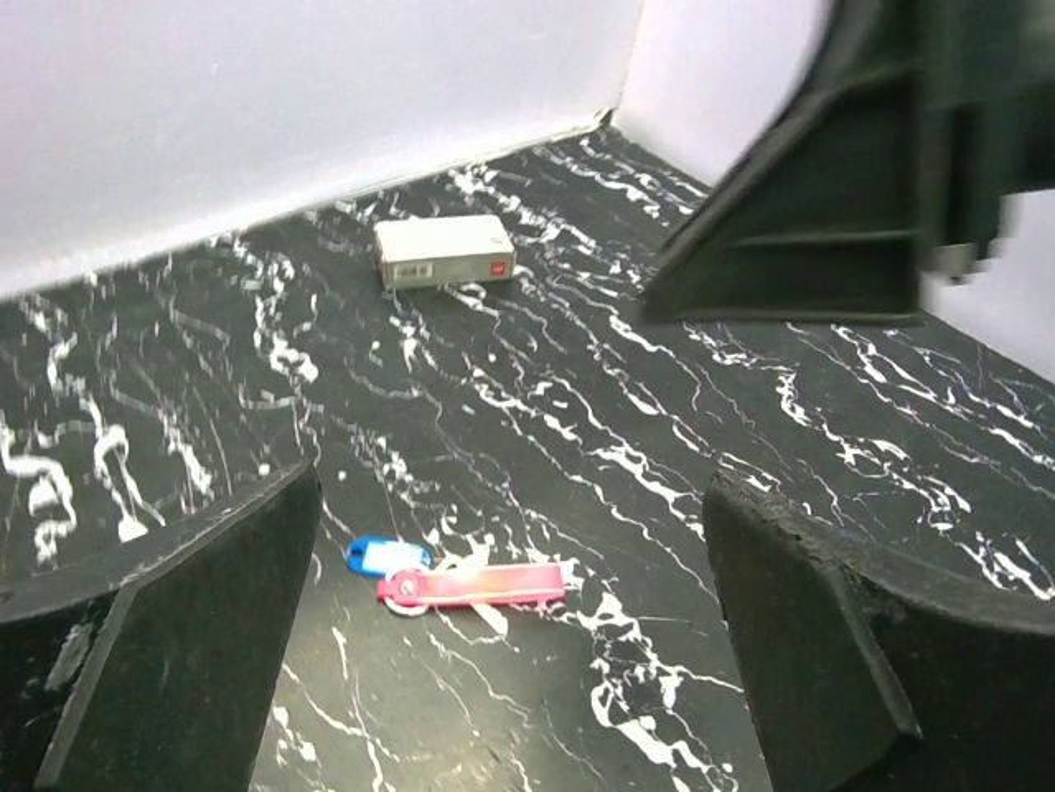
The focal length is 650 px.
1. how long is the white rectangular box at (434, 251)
Roughly 11.6 centimeters at its longest.
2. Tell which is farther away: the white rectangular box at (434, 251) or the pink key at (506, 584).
The farther one is the white rectangular box.
